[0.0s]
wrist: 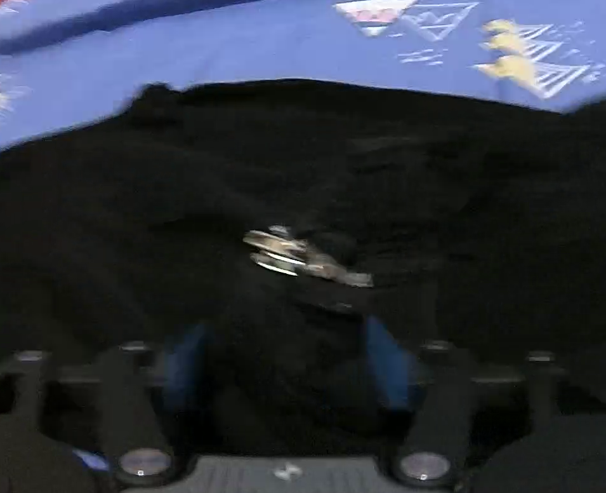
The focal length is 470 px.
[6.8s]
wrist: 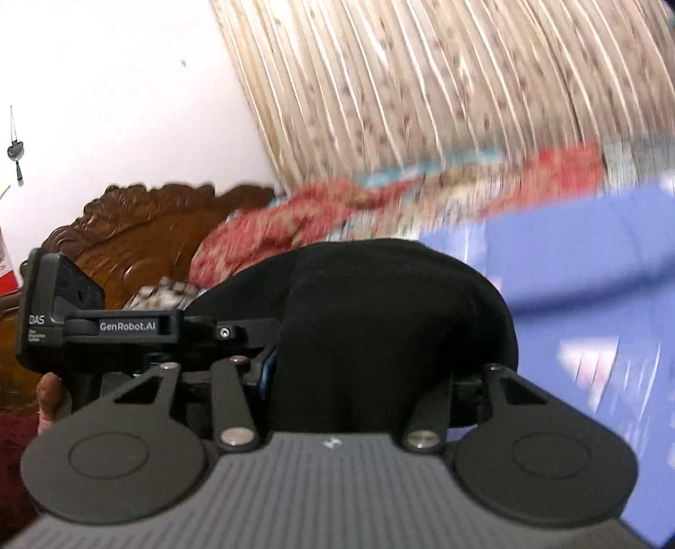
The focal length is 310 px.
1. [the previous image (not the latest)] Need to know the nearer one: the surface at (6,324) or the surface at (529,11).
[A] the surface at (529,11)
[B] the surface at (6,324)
B
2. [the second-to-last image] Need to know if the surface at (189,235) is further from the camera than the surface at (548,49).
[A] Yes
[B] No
B
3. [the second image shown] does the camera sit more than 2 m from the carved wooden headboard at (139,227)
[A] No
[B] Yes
A
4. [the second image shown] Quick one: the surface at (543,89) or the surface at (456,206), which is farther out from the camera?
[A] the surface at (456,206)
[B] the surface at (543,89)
B
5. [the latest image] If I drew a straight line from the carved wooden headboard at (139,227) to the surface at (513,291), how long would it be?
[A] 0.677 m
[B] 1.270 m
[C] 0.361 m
B
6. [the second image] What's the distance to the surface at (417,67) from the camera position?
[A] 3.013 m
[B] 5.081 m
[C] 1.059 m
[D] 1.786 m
C
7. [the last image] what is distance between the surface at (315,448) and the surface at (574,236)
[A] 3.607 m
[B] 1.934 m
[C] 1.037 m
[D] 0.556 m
D
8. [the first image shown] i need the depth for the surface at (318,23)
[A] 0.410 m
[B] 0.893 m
A
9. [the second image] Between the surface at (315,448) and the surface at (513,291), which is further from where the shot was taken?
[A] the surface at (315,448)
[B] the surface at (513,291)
B
